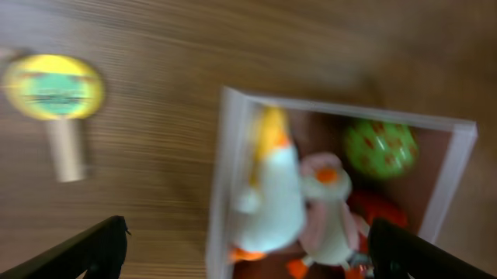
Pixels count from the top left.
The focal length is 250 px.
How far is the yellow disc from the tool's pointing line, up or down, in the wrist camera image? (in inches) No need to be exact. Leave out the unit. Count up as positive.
1

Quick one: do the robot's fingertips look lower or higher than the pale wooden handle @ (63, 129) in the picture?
lower

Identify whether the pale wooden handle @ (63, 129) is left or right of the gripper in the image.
left

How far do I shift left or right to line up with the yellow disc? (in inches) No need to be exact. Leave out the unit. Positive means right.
-6

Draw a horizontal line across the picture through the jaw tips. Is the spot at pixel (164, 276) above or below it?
below

